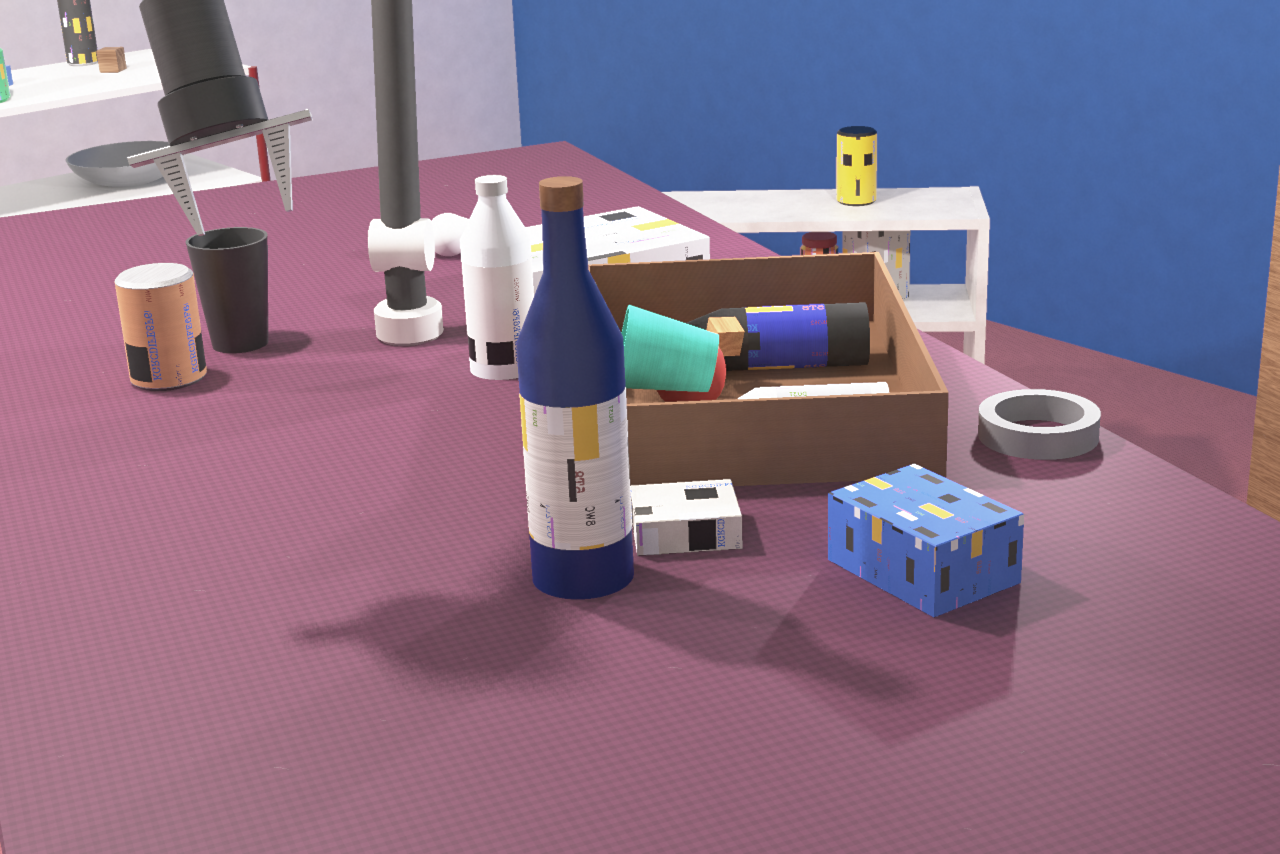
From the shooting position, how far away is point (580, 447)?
4.090ft

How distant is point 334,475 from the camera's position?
1521 mm

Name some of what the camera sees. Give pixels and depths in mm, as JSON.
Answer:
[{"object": "bottle", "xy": [798, 336], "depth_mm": 1675}]

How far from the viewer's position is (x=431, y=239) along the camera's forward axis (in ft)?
5.99

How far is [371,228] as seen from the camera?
1798 millimetres

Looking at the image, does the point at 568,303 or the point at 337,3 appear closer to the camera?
the point at 568,303

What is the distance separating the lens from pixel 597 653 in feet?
3.99

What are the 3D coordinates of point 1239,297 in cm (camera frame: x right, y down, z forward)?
(133.7, -28.9, 396.1)

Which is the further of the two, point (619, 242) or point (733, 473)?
point (619, 242)

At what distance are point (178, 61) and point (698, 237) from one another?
77.9 cm

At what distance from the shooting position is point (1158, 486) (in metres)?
1.43

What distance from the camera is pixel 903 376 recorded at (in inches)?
64.73

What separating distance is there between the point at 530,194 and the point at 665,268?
0.61 meters

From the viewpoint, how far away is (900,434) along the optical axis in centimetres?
145.2

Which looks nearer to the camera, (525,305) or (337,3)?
(525,305)

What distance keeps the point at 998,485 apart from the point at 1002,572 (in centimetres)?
18.8

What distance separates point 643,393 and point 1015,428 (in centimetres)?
35.7

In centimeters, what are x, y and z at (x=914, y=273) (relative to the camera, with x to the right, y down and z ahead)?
(72.8, -40.7, 470.7)
